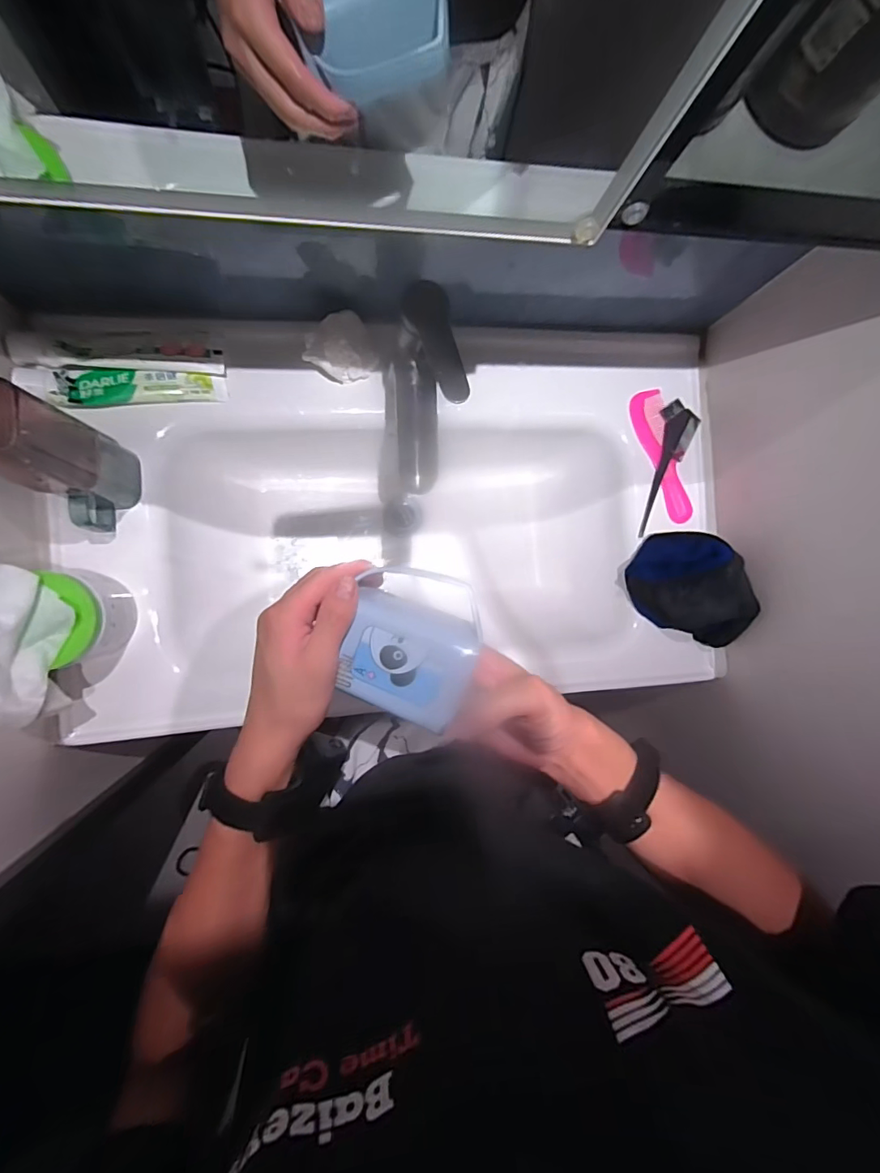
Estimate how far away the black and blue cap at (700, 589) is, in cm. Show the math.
Opposite edges: (625, 589), (753, 589)
Real size across the view ≈ 16.2 cm
Size in the image = 753 − 625 = 128 px
Focal length ≈ 480 px
Depth = focal length × real size ÷ size in the image = 480 × 16.2 ÷ 128 = 60.8 cm
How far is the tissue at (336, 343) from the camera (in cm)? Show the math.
Opposite edges: (302, 358), (379, 358)
Real size across the view ≈ 8.8 cm
Size in the image = 379 − 302 = 77 px
Depth = focal length × real size ÷ size in the image = 480 × 8.8 ÷ 77 = 54.9 cm
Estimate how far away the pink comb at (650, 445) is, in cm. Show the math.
Opposite edges: (643, 390), (678, 525)
Real size across the view ≈ 18.6 cm
Size in the image = √((678 − 643)² + (525 − 390)²) = 139 px
Depth = focal length × real size ÷ size in the image = 480 × 18.6 ÷ 139 = 64.2 cm
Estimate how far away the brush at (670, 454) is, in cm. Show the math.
Opposite edges: (669, 403), (642, 538)
Real size across the view ≈ 18.2 cm
Size in the image = √((669 − 642)² + (538 − 403)²) = 138 px
Depth = focal length × real size ÷ size in the image = 480 × 18.2 ÷ 138 = 63.3 cm
